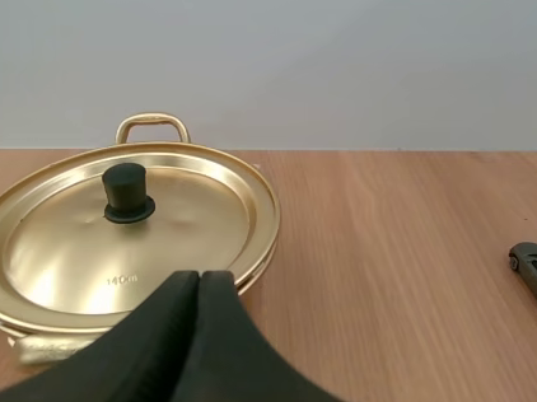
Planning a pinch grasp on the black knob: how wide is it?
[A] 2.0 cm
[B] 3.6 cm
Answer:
A
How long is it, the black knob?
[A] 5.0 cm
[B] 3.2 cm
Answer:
B
